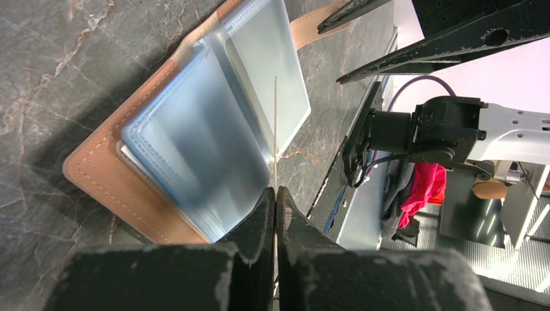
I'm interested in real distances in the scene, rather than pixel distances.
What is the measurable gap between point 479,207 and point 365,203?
4.30 metres

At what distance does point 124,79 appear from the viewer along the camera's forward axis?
4.20 inches

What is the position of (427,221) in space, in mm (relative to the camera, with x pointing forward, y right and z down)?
(4062, 2153, 955)

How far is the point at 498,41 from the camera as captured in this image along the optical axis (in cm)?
14.2

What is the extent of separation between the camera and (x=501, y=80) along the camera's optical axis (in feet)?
1.95

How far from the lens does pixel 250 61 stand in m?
0.15

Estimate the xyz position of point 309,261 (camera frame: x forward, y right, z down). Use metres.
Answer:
(0.032, 0.003, 0.012)

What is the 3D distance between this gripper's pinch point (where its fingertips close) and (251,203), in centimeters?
2.8

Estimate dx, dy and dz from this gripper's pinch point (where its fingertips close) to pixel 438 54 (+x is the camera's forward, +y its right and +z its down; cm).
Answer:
(0.6, 9.1, -7.6)

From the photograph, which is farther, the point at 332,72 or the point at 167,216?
the point at 332,72

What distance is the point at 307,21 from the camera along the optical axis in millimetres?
206

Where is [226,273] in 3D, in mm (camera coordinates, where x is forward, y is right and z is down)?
(32, -6, 13)

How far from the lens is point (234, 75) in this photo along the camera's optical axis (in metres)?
0.14

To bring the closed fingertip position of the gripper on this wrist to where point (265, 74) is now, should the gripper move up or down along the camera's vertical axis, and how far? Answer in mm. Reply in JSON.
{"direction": "up", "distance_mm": 67}

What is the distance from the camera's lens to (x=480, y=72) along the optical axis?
1.975 ft

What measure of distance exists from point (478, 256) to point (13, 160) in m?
4.63

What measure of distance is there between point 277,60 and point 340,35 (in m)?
0.17

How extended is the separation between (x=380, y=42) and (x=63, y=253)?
0.51m

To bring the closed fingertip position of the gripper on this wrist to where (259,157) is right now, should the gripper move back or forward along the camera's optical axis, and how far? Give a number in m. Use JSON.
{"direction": "forward", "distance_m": 0.024}

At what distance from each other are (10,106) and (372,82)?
1.530ft

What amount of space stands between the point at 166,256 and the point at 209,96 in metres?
0.10

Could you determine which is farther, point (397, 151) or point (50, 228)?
point (397, 151)

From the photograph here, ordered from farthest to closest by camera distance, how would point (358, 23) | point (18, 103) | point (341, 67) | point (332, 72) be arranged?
point (358, 23), point (341, 67), point (332, 72), point (18, 103)

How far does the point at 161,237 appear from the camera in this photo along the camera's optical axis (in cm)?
11.7

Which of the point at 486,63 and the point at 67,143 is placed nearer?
the point at 67,143

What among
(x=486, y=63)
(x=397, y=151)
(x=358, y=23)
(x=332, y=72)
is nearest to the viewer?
(x=332, y=72)

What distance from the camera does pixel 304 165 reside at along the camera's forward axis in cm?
26.8
